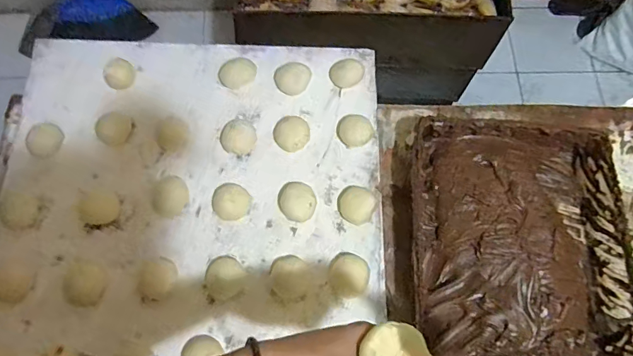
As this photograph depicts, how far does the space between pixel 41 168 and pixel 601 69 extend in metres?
2.035

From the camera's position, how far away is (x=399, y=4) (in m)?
1.156

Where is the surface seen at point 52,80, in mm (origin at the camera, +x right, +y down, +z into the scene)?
(-437, -160, 705)

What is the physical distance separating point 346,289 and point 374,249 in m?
0.071

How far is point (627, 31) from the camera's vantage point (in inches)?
69.27

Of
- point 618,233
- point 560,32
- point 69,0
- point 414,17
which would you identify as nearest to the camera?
point 618,233

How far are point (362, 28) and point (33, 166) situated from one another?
2.723 feet

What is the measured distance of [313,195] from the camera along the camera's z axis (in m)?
0.654

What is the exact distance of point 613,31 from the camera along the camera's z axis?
1.802 m

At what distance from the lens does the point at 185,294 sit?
0.610 meters

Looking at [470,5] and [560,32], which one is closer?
[470,5]

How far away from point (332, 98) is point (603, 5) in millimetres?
1659

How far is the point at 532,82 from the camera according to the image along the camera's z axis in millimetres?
1796

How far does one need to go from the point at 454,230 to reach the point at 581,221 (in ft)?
0.628

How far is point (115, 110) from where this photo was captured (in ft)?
2.300

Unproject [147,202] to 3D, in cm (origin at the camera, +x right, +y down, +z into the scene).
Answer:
(-25.7, 3.7, 64.9)

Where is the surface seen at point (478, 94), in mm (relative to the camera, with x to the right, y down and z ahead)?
(597, -307, 1656)

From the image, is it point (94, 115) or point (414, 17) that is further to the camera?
point (414, 17)

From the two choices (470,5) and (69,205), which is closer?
(69,205)

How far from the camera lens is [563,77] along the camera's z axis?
6.357ft

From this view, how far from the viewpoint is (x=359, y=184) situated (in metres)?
0.672

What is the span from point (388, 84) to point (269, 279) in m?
0.781

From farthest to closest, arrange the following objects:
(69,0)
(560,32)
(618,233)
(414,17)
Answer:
1. (560,32)
2. (69,0)
3. (414,17)
4. (618,233)
